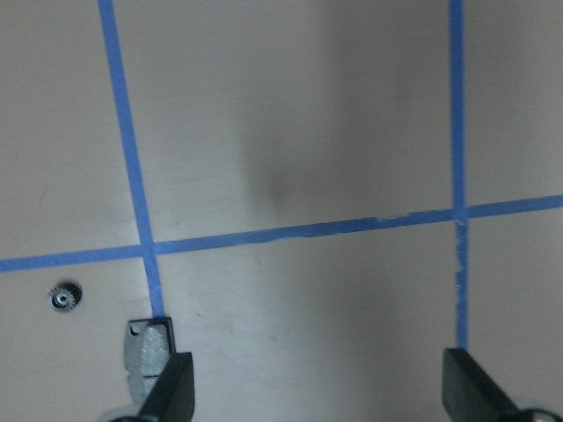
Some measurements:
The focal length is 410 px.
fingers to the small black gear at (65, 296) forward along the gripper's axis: 15cm
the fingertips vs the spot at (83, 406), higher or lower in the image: higher
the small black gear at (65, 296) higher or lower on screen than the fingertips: higher
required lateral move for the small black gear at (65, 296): left
